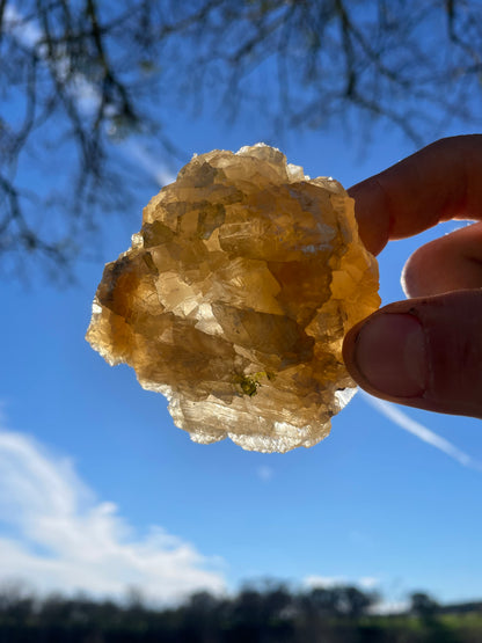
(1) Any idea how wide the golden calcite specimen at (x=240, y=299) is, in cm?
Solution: 5.4
